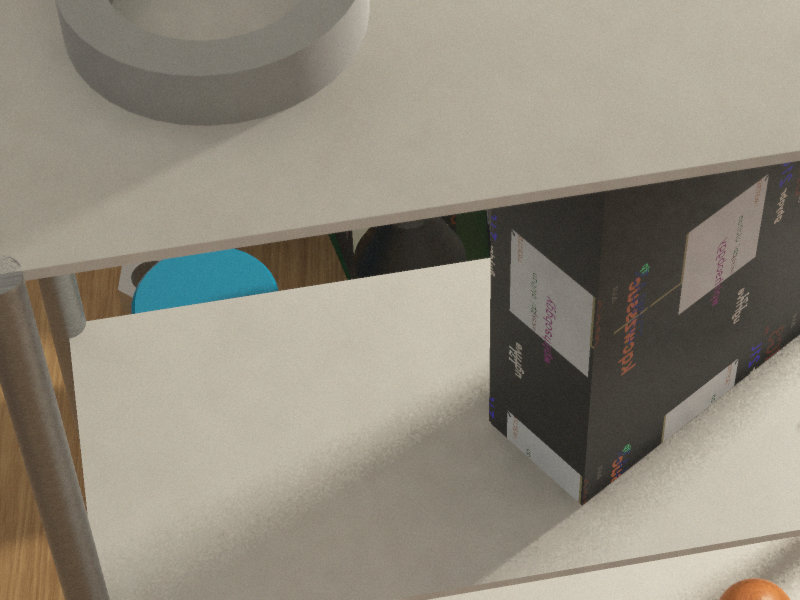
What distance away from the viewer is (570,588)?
115.9 centimetres

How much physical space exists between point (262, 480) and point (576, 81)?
276 millimetres

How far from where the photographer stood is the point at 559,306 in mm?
818

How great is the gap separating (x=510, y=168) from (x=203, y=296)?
0.49 meters

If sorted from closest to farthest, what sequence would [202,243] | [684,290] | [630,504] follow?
[202,243] < [684,290] < [630,504]

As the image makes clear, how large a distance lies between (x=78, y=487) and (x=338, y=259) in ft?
1.84

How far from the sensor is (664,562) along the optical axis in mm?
1168

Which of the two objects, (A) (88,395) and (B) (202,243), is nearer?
(B) (202,243)

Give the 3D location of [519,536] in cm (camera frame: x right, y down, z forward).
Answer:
(5.1, 10.1, 89.5)

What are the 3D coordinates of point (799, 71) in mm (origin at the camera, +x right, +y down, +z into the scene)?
(137, -78, 721)

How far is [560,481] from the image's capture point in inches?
35.68

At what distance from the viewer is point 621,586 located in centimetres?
115.9

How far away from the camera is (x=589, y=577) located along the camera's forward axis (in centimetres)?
116.3

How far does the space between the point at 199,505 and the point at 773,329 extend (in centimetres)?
26.4

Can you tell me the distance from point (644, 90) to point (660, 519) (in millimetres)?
246

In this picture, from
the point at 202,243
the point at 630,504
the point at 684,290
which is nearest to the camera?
the point at 202,243

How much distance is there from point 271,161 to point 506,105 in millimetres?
82

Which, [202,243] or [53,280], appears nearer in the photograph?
[202,243]

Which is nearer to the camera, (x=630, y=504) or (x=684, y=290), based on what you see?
(x=684, y=290)

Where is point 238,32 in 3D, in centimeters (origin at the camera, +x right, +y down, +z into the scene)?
(-5.7, -9.4, 74.0)

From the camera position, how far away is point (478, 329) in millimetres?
964

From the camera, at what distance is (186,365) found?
3.136ft

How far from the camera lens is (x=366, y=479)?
3.001ft
